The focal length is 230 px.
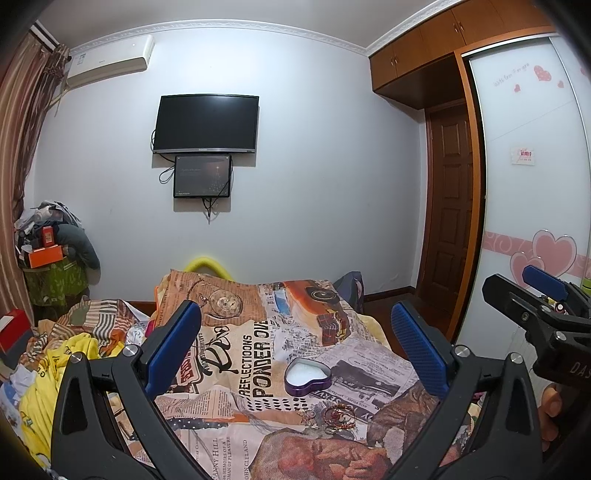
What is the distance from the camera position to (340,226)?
1.848m

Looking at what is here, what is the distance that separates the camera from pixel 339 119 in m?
1.689

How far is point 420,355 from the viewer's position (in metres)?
0.078

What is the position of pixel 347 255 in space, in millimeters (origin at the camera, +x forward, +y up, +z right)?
(1921, -148, 436)

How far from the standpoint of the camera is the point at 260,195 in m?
1.596

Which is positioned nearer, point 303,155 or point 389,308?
point 303,155

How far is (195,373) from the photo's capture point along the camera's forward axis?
386 millimetres

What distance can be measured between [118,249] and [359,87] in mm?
2418

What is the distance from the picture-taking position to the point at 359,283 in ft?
5.562

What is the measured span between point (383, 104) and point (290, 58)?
0.973 m

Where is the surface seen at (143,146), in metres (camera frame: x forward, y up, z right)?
(1.246, 0.652, -1.079)

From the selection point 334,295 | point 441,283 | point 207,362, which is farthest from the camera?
point 441,283

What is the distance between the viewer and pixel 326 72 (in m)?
1.576

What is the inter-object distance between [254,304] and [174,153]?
1.195m

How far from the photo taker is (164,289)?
76.6cm

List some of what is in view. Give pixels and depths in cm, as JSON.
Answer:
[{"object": "bed", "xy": [229, 369], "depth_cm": 43.2}]

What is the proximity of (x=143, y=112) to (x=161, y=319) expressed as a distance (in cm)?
146.4

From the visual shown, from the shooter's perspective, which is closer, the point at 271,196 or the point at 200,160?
the point at 200,160
